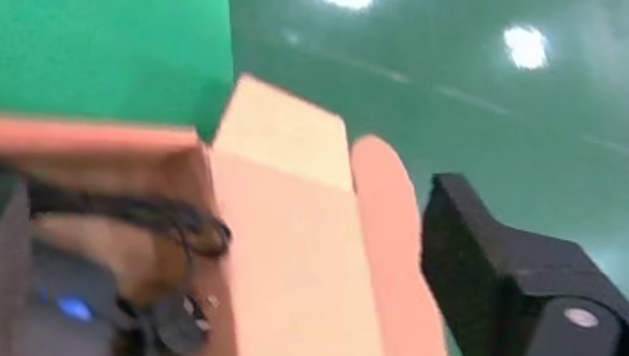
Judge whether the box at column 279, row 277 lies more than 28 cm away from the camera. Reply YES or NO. YES
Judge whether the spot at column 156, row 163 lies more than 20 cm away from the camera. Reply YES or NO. YES
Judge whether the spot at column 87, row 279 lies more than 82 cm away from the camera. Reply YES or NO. NO
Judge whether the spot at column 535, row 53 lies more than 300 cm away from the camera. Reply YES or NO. NO
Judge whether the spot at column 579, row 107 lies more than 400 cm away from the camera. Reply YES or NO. NO
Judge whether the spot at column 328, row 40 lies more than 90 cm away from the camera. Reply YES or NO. YES
